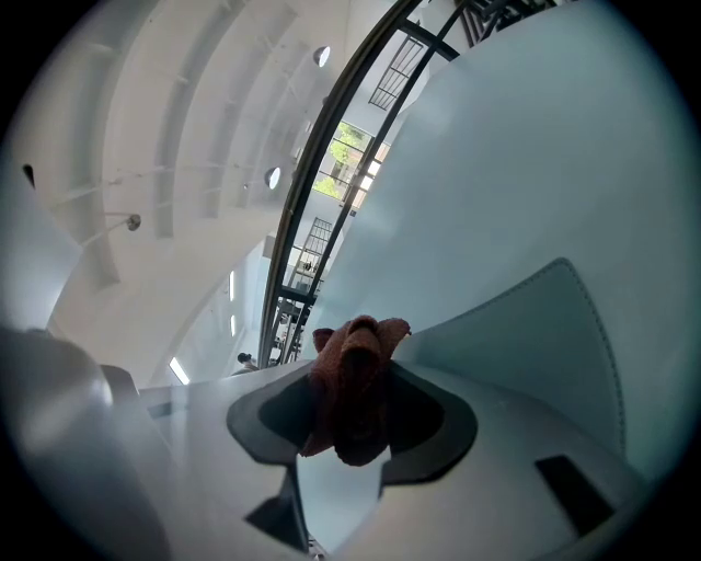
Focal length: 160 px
I want to know how far the cloth at (352, 389) is from the camera. (Unit: centimetres) 7.4 cm
distance from camera to the spot at pixel (411, 339), in centimetres? 13.0 cm
i need the depth for the spot at pixel (359, 135)
(Unit: centimetres) 497.6 cm
Check if the spot at pixel (259, 199) is closer to camera than the spot at pixel (363, 272). (Y/N) N
Seen from the camera, which is farther off, the spot at pixel (271, 207) or the spot at pixel (313, 317)? the spot at pixel (271, 207)
The spot at pixel (463, 228): less than 6 cm from camera? (Y/N) N
